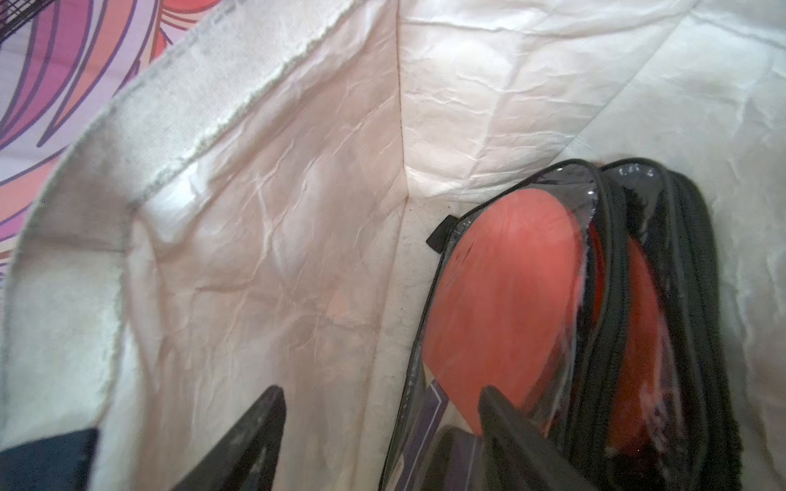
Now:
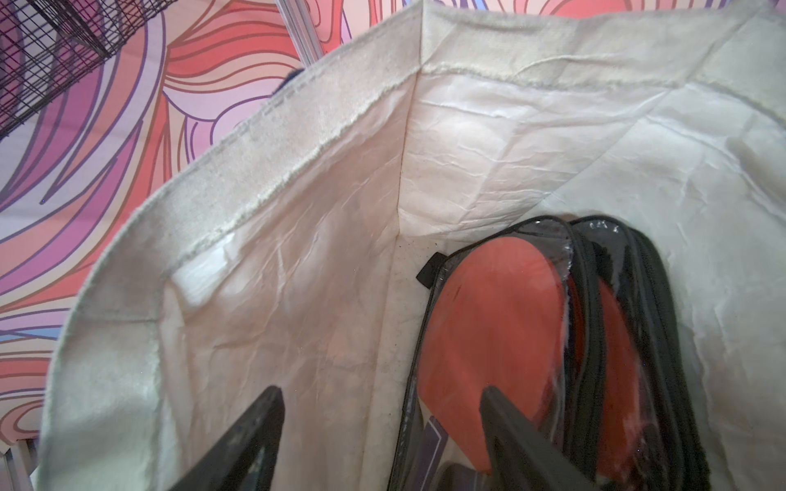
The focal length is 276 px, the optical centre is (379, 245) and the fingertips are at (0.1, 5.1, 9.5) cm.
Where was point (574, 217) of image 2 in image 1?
[602, 164]
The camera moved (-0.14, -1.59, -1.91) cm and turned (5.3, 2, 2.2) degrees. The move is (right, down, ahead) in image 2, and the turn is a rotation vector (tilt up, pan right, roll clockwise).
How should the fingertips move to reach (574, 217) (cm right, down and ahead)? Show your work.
Match in image 1: (602, 164)
Lens distortion: small
Corrected for the turn = (602, 164) rotated by (-5.3, -2, -2.2) degrees = (579, 185)
Shift in y = 185 − 217 = -32 px
Pixels from centre = 185 − 245 = -60 px
Depth = (focal length × move down − pixels from centre × move ahead) / shift = (276 × (-1.59) − (-60) × (-1.91)) / (-32) = (-438.84 − 114.6) / (-32) = -553.44 / (-32) = 17.3 cm
Right of the camera ≈ 12.3 cm
Down from the camera ≈ -1.6 cm
Offset = (right, down, depth) − fingertips = (12.3, -1.6, 17.3) − (0.1, 5.1, 9.5) = (12.2, -6.7, 7.8) cm
Would closing now pinch that exact spot? no
